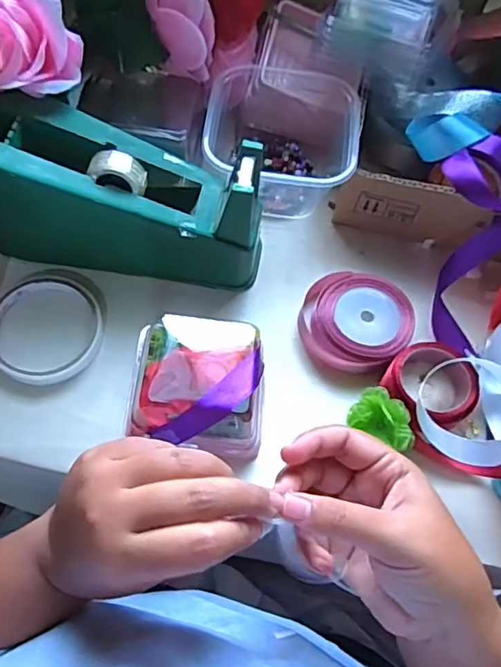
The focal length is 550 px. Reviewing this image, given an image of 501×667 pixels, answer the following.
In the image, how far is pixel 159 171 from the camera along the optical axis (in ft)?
1.318

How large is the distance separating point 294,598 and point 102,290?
300 mm

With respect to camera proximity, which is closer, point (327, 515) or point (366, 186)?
point (327, 515)

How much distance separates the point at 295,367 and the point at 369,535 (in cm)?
18.8

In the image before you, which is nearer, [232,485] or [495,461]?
[232,485]

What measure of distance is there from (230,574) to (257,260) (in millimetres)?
269

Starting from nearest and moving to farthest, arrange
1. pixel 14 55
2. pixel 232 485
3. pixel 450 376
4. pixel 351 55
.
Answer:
pixel 232 485, pixel 14 55, pixel 450 376, pixel 351 55

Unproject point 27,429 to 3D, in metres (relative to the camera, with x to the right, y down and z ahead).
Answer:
(-0.159, 0.069, 0.374)

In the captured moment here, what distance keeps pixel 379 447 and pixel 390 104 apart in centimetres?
31.6

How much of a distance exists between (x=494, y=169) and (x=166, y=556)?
366 mm

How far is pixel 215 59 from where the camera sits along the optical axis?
485 mm

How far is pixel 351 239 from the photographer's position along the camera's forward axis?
1.575 ft

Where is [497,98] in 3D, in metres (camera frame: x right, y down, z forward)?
(0.187, -0.178, 0.463)

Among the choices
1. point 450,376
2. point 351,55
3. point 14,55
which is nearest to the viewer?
point 14,55

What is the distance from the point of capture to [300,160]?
50.5 centimetres

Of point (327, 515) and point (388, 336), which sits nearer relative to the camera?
point (327, 515)

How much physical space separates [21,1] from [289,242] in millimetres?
255

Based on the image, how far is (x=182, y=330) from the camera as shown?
374mm

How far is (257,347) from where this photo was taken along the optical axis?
0.375 metres

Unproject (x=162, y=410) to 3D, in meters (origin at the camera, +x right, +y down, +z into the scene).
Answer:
(-0.058, 0.052, 0.357)

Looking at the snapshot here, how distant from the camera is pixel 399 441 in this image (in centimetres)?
38.0

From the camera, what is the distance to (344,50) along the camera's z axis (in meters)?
0.475

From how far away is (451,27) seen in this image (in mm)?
491
